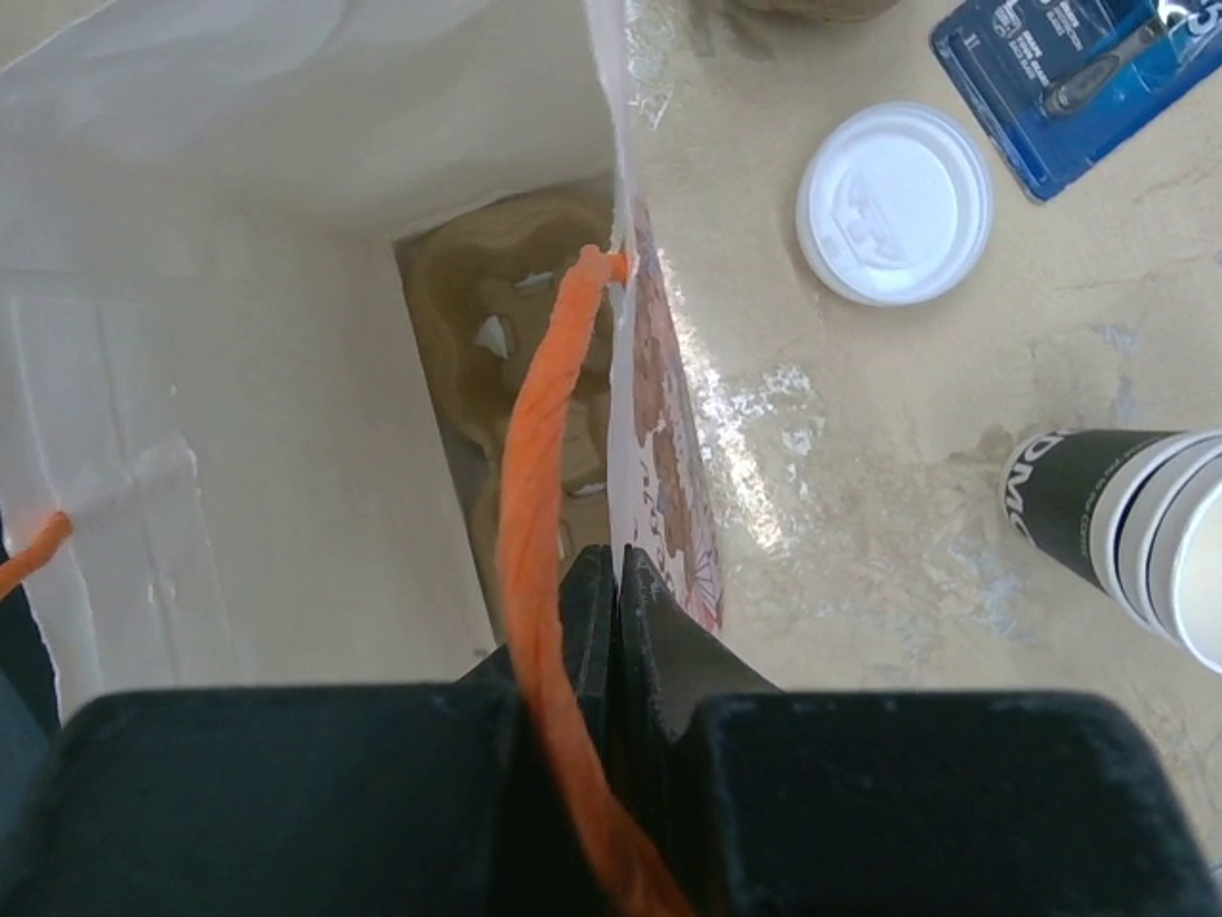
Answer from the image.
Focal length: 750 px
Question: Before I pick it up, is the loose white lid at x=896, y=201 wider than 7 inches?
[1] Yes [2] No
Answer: 2

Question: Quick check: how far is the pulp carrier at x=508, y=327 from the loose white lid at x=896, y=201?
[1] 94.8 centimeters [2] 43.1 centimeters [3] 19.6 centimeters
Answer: 3

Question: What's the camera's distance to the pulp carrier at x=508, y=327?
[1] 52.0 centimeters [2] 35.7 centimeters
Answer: 2

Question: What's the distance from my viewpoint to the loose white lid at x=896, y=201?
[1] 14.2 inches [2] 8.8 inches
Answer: 1

